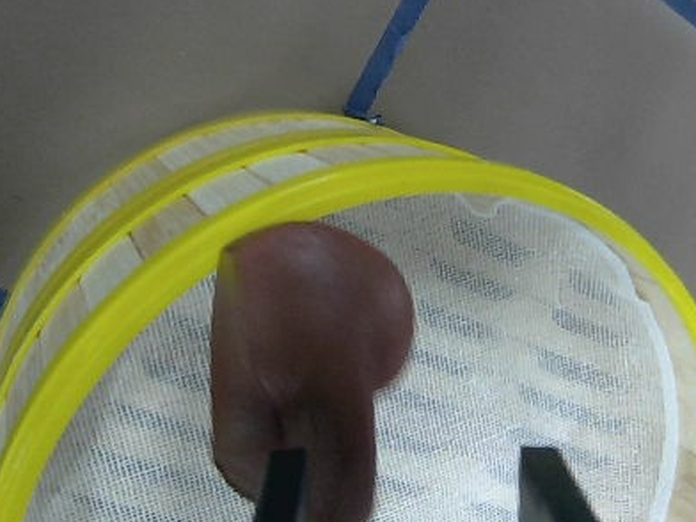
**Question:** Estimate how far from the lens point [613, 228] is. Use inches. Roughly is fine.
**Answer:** ~9 in

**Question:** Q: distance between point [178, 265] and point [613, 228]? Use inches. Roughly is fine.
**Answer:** ~5 in

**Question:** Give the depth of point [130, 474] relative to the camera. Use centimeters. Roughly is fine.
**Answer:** ~23 cm

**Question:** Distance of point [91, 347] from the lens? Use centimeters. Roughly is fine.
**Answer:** ~19 cm

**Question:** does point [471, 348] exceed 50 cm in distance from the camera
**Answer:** nope

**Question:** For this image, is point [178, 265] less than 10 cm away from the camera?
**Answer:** nope

